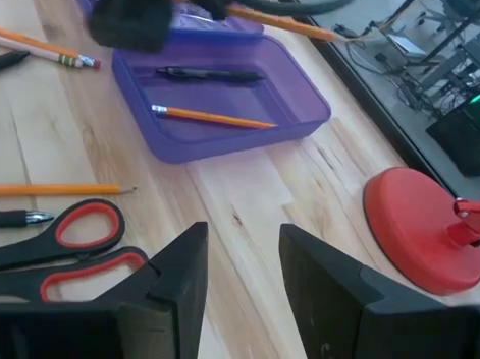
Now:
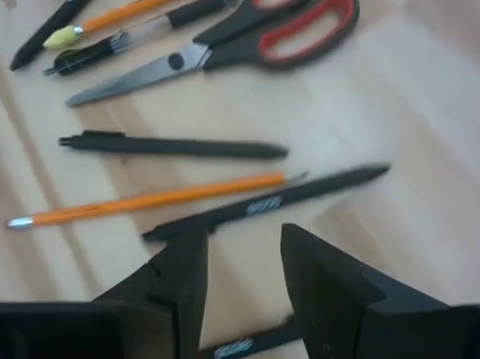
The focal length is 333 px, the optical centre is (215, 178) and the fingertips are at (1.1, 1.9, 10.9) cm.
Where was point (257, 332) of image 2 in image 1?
out of view
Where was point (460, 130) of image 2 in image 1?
out of view
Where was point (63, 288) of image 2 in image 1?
out of view
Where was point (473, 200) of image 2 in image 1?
out of view
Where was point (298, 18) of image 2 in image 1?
[92, 267]
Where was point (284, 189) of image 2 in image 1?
out of view
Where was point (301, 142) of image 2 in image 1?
out of view
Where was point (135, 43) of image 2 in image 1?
out of view
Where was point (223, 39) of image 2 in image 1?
[6, 265]
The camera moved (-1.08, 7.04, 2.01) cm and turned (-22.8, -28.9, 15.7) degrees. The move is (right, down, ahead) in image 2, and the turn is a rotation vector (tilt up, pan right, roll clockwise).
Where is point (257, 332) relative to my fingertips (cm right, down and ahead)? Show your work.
Same point in image 1: out of view, so can't triangulate
Depth by eye ≈ 17.9 cm
Right of the camera = (x - centre x) · depth / focal length = (257 - 215) · 17.9 / 333 = 2.3 cm
Down from the camera = (y - centre y) · depth / focal length = (332 - 178) · 17.9 / 333 = 8.3 cm
Offset = (right, down, depth) - fingertips = (2.3, 8.3, 17.9) - (1.1, 1.9, 10.9) = (1.2, 6.4, 7.0) cm
Would closing now pinch that exact spot? no
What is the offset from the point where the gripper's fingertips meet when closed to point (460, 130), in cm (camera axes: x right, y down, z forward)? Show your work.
Same point in image 1: out of view, so can't triangulate
Depth by eye ≈ 18.6 cm
Right of the camera ≈ 13.9 cm
Down from the camera ≈ -2.7 cm
Offset = (right, down, depth) - fingertips = (13.9, -2.7, 18.6) - (1.1, 1.9, 10.9) = (12.8, -4.6, 7.7) cm
Would closing now pinch that exact spot? no
